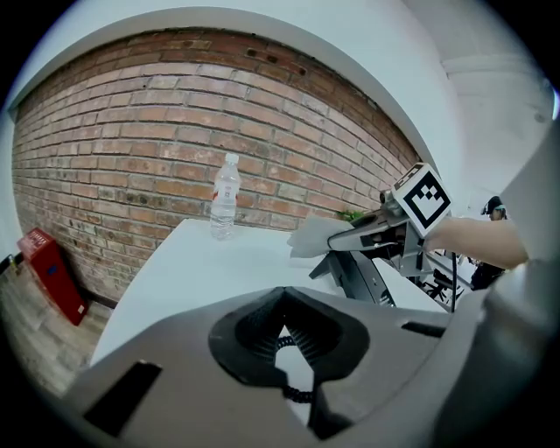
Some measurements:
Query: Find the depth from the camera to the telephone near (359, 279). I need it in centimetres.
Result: about 21.1 centimetres
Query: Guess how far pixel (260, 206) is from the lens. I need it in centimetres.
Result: about 47.8 centimetres
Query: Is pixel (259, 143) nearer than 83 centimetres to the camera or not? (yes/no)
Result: yes
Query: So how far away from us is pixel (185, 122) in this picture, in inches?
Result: about 11.8 inches
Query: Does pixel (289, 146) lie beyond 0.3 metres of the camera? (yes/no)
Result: yes
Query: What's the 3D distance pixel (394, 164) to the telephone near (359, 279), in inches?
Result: about 31.1 inches
